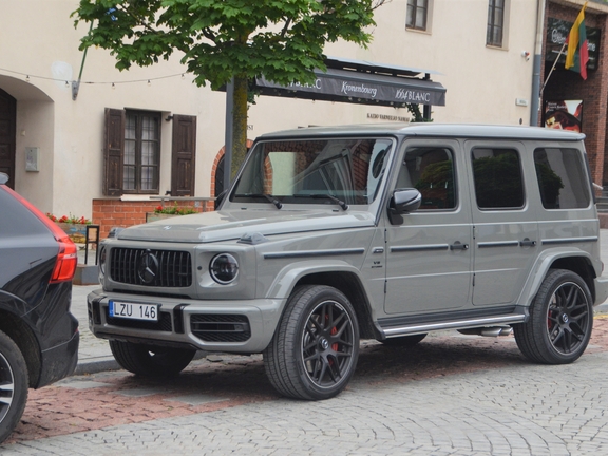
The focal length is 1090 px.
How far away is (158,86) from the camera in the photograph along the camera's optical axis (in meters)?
19.5

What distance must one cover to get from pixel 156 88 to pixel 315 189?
11.9 m

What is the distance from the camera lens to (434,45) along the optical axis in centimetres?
2582

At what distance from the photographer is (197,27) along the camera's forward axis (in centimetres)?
1011

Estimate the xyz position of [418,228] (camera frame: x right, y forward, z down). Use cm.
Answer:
(84, 803, 0)

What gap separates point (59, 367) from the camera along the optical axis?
6020 millimetres

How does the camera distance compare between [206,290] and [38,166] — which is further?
[38,166]

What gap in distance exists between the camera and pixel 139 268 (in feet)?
24.0

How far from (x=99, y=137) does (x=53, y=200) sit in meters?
1.44

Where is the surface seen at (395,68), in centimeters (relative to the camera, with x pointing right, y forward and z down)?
(157, 1874, -274)

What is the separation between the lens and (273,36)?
10.8 m

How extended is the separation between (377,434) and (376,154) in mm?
2513

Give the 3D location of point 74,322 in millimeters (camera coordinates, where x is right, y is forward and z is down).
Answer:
(-1292, 6137, 532)

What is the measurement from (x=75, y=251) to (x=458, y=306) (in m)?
3.31

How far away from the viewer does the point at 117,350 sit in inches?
316

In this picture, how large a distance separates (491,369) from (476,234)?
3.86 feet

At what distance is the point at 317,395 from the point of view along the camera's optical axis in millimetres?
7169

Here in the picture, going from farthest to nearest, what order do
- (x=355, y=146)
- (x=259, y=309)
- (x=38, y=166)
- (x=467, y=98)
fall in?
(x=467, y=98)
(x=38, y=166)
(x=355, y=146)
(x=259, y=309)

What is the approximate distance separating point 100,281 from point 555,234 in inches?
151

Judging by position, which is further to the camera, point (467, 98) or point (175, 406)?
point (467, 98)

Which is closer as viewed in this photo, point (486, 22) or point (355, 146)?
point (355, 146)

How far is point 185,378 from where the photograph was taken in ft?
27.2

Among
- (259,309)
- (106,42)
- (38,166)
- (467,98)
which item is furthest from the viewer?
(467,98)
